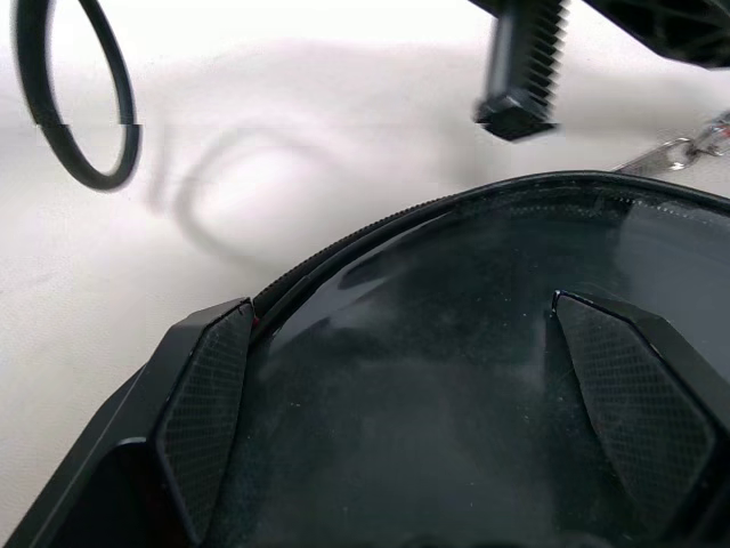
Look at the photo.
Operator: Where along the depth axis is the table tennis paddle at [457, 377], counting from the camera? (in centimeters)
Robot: 9.8 cm
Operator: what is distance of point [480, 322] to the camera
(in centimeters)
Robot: 10.5 cm
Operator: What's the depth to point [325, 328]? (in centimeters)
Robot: 10.1 cm
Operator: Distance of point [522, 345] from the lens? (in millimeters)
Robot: 101 mm
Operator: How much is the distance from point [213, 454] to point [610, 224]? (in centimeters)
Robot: 11.1 cm
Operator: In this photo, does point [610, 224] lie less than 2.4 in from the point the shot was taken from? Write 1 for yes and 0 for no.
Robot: 0
